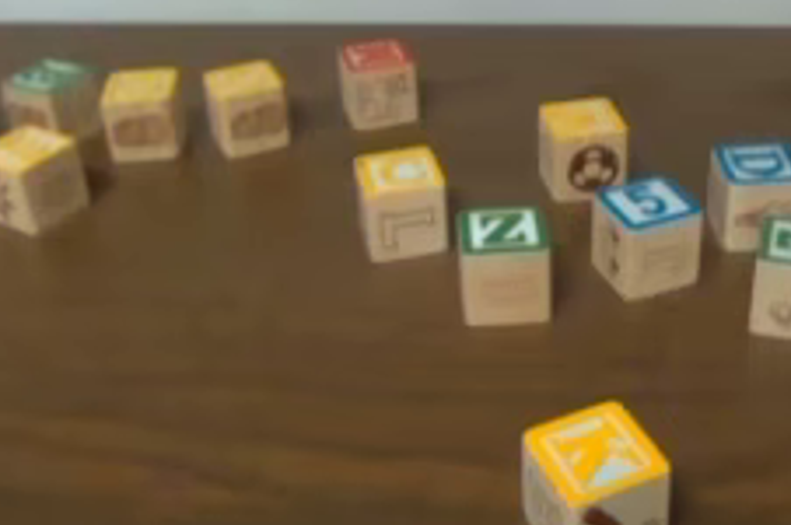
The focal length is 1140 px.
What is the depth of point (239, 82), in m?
0.498
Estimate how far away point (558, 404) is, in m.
0.361
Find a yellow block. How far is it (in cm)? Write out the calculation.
Position in the image: (593, 446)
Edges: (543, 472), (645, 434)
Size in pixels = √((645 - 543)² + (472 - 434)²) = 109 px
Actual size ≈ 2.9 cm
Distance = focal length · actual size / size in pixels = 1140 · 2.9 / 109 = 30.3 cm
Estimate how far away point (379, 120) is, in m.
0.520
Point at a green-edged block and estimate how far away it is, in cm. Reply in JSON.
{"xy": [491, 229], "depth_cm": 39.3}
